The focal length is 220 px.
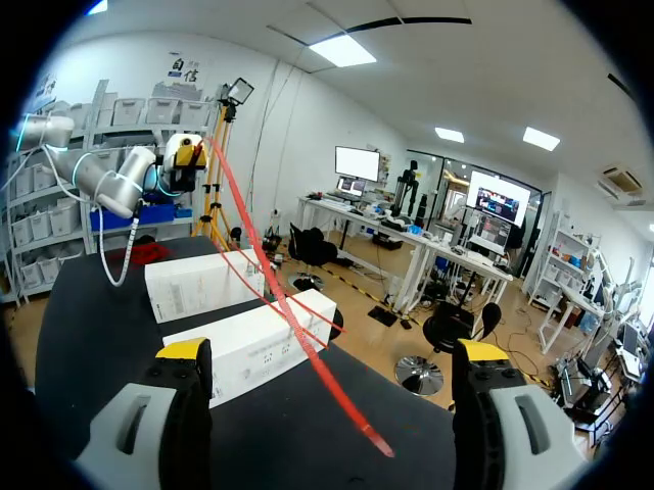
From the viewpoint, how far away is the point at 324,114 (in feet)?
9.796

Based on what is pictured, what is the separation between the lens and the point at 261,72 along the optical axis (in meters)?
1.940

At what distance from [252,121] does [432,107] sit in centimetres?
279.9

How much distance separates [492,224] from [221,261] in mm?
2128

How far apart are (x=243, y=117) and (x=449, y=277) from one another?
3351mm

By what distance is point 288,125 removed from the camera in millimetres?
2612

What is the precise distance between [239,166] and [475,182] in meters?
2.591

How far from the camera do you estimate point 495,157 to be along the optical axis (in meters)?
3.650

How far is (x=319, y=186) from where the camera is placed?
3507 mm

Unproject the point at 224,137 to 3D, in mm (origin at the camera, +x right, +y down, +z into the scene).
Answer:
(-1149, -1198, 1857)

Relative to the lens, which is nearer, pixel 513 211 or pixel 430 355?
pixel 430 355

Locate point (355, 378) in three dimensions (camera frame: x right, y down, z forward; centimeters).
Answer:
(4.1, 23.0, 33.7)

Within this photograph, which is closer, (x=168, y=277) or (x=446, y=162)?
(x=168, y=277)

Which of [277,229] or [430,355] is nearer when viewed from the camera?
[430,355]

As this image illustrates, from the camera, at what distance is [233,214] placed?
2.518m

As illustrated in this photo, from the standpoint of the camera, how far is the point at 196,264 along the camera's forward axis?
377 millimetres

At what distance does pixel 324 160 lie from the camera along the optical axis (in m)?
3.371
